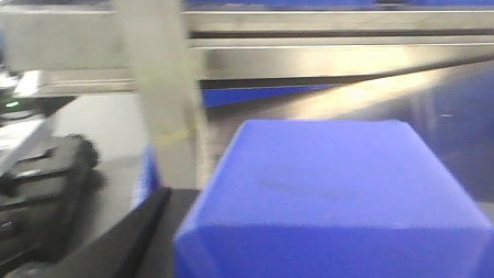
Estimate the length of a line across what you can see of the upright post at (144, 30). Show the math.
True size: about 6.3 cm
Endpoints: (121, 36), (184, 22)
Apparent size = sqrt((184 - 121)^2 + (36 - 22)^2) = 65 px
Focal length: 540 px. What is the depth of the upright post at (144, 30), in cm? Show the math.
Depth = focal length * true size / apparent size = 540 * 6.3 / 65 = 52.3 cm
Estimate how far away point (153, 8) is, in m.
0.546
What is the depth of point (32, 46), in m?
0.586
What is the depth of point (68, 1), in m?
0.603
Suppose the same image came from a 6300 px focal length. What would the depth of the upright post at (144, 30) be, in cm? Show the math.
Depth = focal length * true size / apparent size = 6300 * 6.3 / 65 = 610.6 cm
